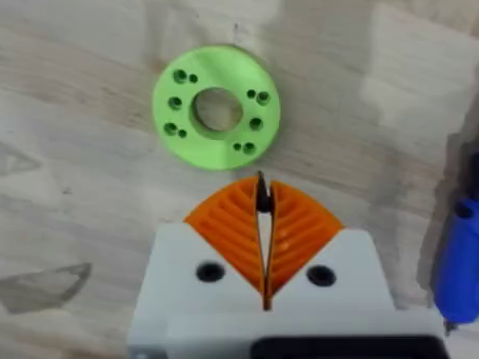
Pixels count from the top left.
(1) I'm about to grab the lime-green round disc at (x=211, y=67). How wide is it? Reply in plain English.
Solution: The breadth of the lime-green round disc at (x=211, y=67) is about 8.8 cm.
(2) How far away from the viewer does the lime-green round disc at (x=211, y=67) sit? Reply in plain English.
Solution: The lime-green round disc at (x=211, y=67) lies at roughly 25.6 cm from the camera.
